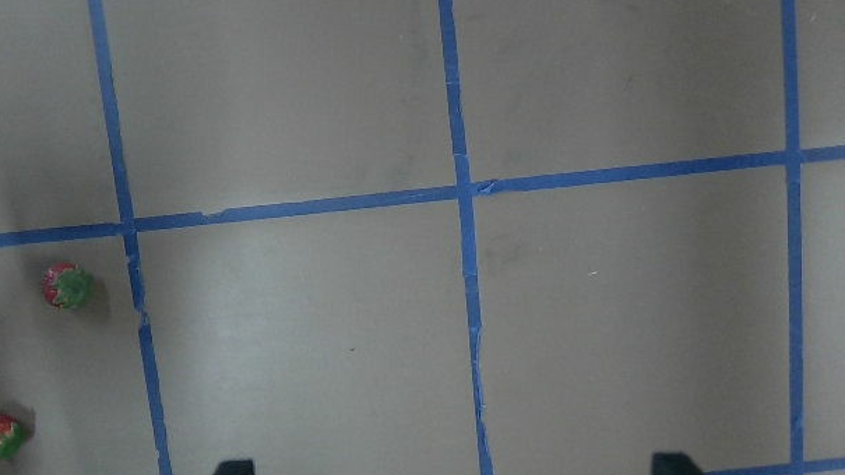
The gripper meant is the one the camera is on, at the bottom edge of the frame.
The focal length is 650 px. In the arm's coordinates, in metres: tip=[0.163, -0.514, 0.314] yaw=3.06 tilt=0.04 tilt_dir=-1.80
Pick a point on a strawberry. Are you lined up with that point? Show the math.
Strawberry: at (67, 281)
Spot straight below the gripper: (419, 287)
Gap right in the picture ≈ -0.245 m
Gap up in the picture ≈ 0.012 m
Picture right, in the arm's axes = (cos(yaw), sin(yaw)) = (cos(3.06), sin(3.06)) = (-0.997, 0.082)
Picture up, in the arm's axes = (-sin(yaw), cos(yaw)) = (-0.082, -0.997)
Move = gap right * picture right + gap up * picture up = -0.245 * (-0.997, 0.082) + 0.012 * (-0.082, -0.997) = (0.243, -0.032) m
Goal = tip + move = (0.163, -0.514) + (0.243, -0.032) = (0.406, -0.546) m
Distance to move = sqrt(0.243^2 + (-0.032)^2) = 0.245 m
Lined up (within 0.02 m)? 0.245 >= 0.02, so no
